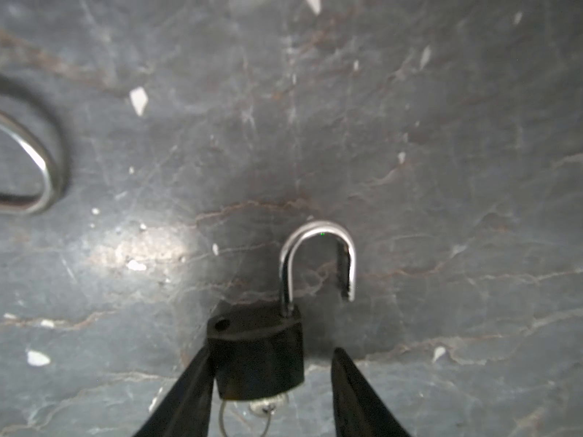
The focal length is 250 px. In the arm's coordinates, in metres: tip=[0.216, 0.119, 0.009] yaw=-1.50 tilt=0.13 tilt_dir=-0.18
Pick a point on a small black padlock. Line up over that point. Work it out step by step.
Small black padlock: at (258, 355)
Spot straight below the gripper: (270, 359)
Offset right in the picture: about -0.004 m
Offset up in the picture: about 0.015 m
Picture right, in the arm's axes = (cos(yaw), sin(yaw)) = (cos(-1.50), sin(-1.50)) = (0.071, -0.997)
Picture up, in the arm's axes = (-sin(yaw), cos(yaw)) = (0.997, 0.071)
Move = offset right * picture right + offset up * picture up = -0.004 * (0.071, -0.997) + 0.015 * (0.997, 0.071) = (0.015, 0.005) m
Goal = tip + move = (0.216, 0.119) + (0.015, 0.005) = (0.231, 0.124) m
Distance to move = sqrt(0.015^2 + 0.005^2) = 0.016 m
Lined up before the move (within 0.02 m)? 0.016 < 0.02, so yes
